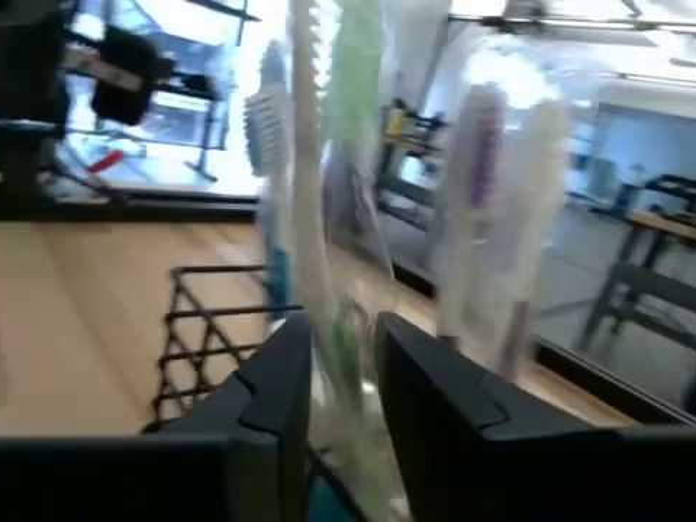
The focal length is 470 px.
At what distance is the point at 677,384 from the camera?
8.562ft

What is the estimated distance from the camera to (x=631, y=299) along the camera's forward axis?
9.224ft

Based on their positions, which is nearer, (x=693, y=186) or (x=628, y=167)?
(x=693, y=186)

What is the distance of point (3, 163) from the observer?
41.8 centimetres

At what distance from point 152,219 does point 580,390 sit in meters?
0.47

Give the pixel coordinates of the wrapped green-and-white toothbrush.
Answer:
(338, 218)

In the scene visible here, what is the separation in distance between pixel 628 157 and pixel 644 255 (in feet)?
7.29

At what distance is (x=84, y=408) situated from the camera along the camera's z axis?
243mm

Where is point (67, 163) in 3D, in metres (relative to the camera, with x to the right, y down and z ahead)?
(-0.295, -0.103, 0.471)

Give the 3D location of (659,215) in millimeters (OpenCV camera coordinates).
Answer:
(1584, -234, 2543)

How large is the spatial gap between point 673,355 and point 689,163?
2120mm

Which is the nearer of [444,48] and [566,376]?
[566,376]

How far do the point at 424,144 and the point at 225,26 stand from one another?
2272 mm

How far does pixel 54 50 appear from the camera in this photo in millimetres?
284

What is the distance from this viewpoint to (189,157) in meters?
4.17

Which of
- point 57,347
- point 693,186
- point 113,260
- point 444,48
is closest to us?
point 57,347

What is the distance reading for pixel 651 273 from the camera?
8.500ft

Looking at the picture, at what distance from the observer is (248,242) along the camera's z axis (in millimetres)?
548
